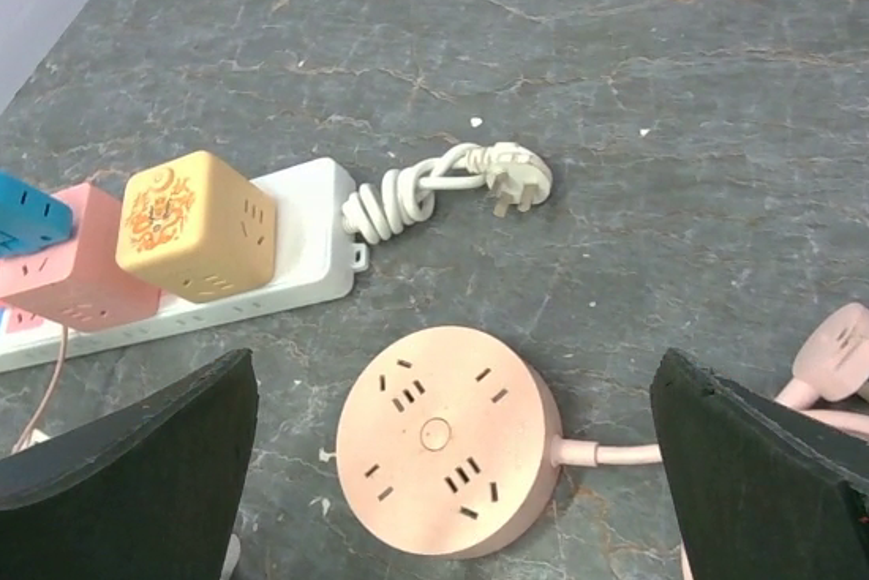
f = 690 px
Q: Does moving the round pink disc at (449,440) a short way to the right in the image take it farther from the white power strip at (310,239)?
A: yes
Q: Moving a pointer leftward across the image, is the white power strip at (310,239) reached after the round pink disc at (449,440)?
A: yes
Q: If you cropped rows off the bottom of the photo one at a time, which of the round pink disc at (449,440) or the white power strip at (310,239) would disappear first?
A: the round pink disc
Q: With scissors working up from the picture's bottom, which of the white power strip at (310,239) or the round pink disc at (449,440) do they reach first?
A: the round pink disc
